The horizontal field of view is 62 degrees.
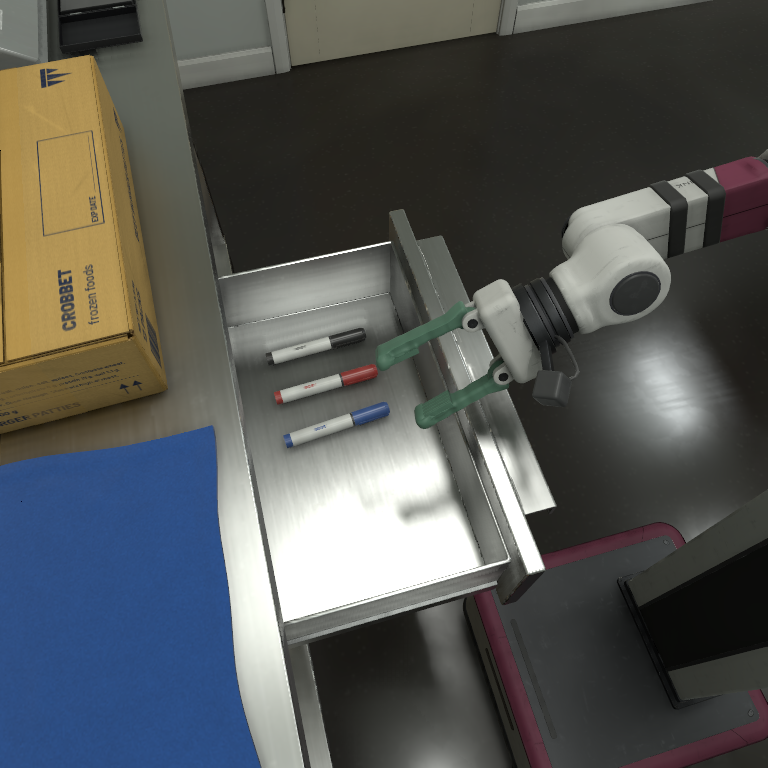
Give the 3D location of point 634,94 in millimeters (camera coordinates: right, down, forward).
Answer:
(876, -1013, 2234)

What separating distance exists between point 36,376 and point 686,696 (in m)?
1.068

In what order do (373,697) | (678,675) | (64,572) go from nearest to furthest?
1. (64,572)
2. (678,675)
3. (373,697)

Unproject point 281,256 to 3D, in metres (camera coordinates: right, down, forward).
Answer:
(-0.300, -0.373, 1.871)

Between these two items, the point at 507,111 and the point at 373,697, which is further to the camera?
the point at 507,111

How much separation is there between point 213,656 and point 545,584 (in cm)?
81.5

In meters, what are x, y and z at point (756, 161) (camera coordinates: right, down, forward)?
(0.332, -0.198, 0.570)

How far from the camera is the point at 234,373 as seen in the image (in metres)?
0.659

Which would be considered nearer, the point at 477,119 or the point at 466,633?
the point at 466,633

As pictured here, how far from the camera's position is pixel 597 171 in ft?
6.716

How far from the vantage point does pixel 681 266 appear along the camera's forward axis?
6.089ft

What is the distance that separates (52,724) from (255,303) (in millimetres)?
525

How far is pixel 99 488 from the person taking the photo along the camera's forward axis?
0.570 m

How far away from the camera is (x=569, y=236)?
589 millimetres

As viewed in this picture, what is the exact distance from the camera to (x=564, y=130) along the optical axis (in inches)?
84.33

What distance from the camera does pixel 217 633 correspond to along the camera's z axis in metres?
0.510

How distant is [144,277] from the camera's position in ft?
2.163

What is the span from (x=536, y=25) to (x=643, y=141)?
67.8 cm

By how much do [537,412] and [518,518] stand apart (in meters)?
1.045

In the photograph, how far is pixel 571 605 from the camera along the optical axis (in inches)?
45.60

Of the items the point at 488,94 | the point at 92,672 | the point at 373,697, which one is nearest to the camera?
the point at 92,672

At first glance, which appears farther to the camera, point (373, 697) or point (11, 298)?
point (373, 697)

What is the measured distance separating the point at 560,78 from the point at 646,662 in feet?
6.448
